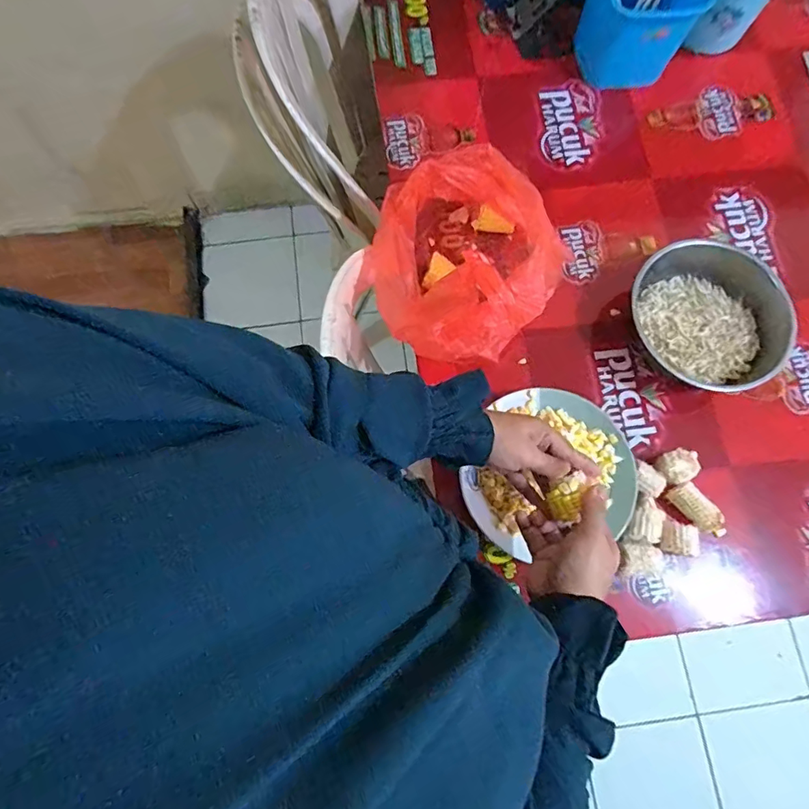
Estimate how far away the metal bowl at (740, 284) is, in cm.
63.9
